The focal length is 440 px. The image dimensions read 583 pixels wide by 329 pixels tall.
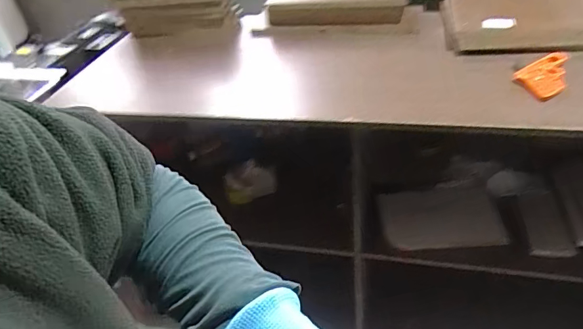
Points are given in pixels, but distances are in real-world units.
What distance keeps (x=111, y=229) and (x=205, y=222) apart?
0.087 m

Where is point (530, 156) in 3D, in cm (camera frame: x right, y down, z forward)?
(71.4, -2.4, 131.7)

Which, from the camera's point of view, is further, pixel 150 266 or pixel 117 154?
pixel 150 266

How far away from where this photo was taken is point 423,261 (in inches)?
46.28

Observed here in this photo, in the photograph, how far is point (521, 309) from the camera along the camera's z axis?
1.651 m

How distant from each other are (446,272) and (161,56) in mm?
1312

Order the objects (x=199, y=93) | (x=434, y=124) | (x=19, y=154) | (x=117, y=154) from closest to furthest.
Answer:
(x=19, y=154), (x=117, y=154), (x=434, y=124), (x=199, y=93)

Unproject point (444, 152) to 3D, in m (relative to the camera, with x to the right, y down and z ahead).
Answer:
(0.487, -0.036, 1.401)

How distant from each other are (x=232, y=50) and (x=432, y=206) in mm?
796

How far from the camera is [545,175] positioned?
129.7 centimetres

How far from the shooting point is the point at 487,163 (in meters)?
1.373

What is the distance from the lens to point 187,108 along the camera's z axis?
1.531 m

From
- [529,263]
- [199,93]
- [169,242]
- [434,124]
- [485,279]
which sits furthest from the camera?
[485,279]

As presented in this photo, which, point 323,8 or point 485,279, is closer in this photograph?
point 323,8

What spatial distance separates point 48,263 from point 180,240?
0.405 ft

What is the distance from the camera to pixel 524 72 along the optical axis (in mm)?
987

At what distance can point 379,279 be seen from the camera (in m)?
1.729

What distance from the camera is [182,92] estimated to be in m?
1.505

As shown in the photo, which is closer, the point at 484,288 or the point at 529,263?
the point at 529,263

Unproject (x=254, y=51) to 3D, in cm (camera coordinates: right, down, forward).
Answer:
(-11.6, -35.3, 138.3)

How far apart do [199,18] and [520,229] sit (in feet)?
3.825

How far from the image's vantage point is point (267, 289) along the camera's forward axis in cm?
26.6

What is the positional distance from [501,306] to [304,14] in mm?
1293
